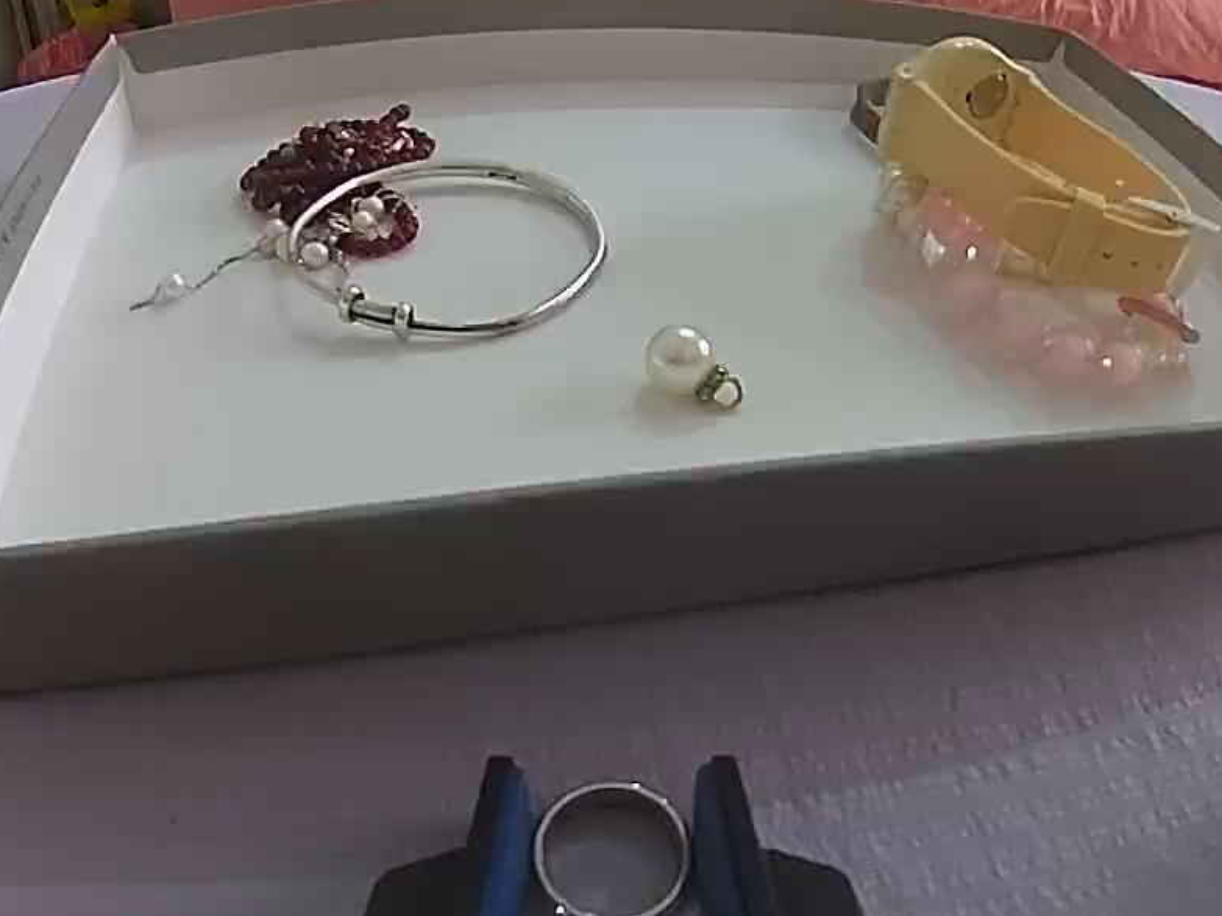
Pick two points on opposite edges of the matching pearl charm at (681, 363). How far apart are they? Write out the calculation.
Real span ≈ 2.0 cm
Endpoints: (653, 335), (727, 409)
Apparent span = sqrt((727 - 653)^2 + (409 - 335)^2) = 105 px
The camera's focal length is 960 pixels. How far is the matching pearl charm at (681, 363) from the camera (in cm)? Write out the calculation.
Distance from the camera = focal length * real span / apparent span = 960 * 2.0 / 105 = 18.3 cm
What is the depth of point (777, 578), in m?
0.146
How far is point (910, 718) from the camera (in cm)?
14.1
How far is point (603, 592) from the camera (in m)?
0.139
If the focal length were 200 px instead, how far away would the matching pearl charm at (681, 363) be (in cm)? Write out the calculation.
Distance from the camera = focal length * real span / apparent span = 200 * 2.0 / 105 = 3.8 cm
